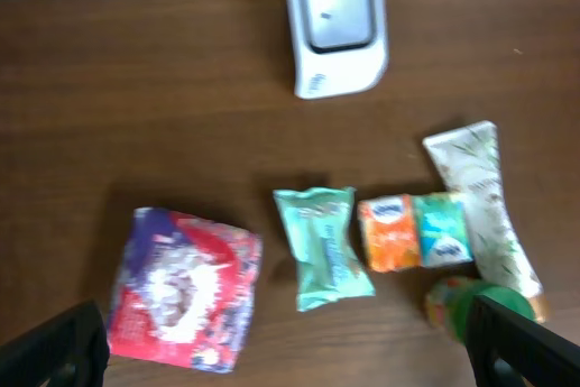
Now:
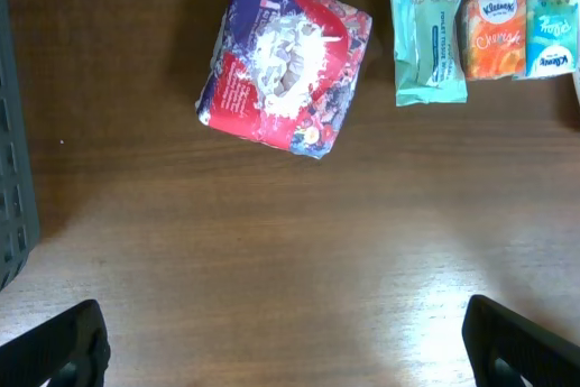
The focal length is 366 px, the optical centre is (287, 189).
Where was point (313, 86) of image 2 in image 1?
[210, 307]
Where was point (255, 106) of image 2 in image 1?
[151, 334]
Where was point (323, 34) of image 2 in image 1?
[213, 262]
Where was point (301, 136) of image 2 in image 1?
[200, 358]
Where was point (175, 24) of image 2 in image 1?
[90, 246]
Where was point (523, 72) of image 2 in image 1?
[421, 262]
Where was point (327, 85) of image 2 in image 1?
[222, 306]
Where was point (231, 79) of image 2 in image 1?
[129, 310]
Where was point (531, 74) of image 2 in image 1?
[429, 263]
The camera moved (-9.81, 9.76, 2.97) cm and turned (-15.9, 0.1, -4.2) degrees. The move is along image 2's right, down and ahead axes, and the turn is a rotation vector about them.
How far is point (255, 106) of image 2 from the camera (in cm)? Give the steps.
In image 1: (151, 334)
Lens distortion: small
Corrected for the turn = (151, 334) rotated by (15.9, -0.1, 4.2) degrees = (153, 216)
Disparity in y = 216 - 106 = 110 px
Pixels from centre = 216 - 189 = 27 px
Depth = (focal length · move down - pixels from centre · move ahead) / disparity = (366 · 9.76 - 27 · 2.97) / 110 = (3572.16 - 80.19) / 110 = 3491.97 / 110 = 31.7 cm
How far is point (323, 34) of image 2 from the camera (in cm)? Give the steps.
In image 1: (213, 262)
Lens distortion: small
Corrected for the turn = (213, 262) rotated by (15.9, -0.1, 4.2) degrees = (212, 154)
Disparity in y = 154 - 34 = 120 px
Pixels from centre = 154 - 189 = -35 px
Depth = (focal length · move down - pixels from centre · move ahead) / disparity = (366 · 9.76 - (-35) · 2.97) / 120 = (3572.16 - (-103.95)) / 120 = 3676.11 / 120 = 30.6 cm
